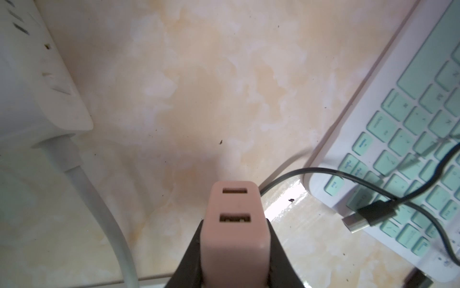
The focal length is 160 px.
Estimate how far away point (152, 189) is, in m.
0.115
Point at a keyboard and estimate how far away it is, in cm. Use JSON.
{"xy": [390, 139], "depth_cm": 11.6}
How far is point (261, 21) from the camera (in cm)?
10.5
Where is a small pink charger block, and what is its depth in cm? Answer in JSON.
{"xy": [235, 232], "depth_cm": 5.9}
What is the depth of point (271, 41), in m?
0.107
